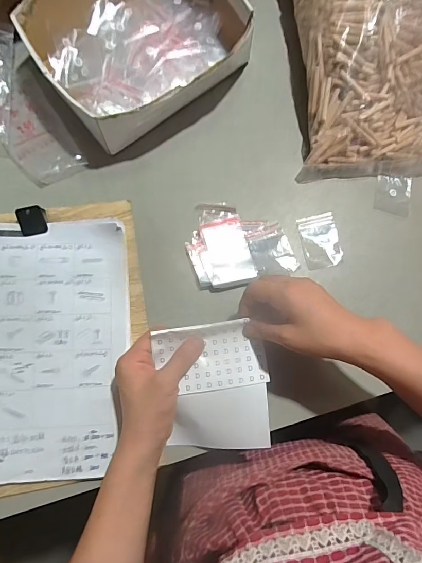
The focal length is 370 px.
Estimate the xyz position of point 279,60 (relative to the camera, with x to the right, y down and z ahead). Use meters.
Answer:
(0.100, -0.300, 0.545)

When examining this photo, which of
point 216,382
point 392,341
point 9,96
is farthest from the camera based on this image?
point 9,96

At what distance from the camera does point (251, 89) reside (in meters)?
0.534

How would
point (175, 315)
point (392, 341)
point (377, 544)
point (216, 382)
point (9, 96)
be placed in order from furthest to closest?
1. point (9, 96)
2. point (175, 315)
3. point (216, 382)
4. point (392, 341)
5. point (377, 544)

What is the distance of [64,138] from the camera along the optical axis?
507mm

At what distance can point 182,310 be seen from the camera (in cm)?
46.0

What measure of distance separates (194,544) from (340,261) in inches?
14.51

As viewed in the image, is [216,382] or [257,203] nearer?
[216,382]

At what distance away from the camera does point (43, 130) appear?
0.507 metres

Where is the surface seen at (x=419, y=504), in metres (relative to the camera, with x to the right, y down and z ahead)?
(0.193, 0.207, 0.296)

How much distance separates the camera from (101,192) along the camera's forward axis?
1.622ft

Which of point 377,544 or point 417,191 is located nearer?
point 377,544

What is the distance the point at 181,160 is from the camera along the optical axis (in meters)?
0.507

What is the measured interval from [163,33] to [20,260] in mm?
342

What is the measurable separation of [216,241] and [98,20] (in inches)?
12.31

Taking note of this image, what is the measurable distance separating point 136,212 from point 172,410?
0.824 ft

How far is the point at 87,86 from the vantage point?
0.512 m

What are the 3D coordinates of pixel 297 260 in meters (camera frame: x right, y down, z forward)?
(0.115, -0.023, 0.473)

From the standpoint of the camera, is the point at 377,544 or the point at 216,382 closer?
the point at 377,544

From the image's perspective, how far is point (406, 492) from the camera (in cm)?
30.5

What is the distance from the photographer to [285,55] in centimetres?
54.8

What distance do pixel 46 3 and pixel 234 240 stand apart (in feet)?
1.128

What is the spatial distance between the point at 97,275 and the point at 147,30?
1.060 feet
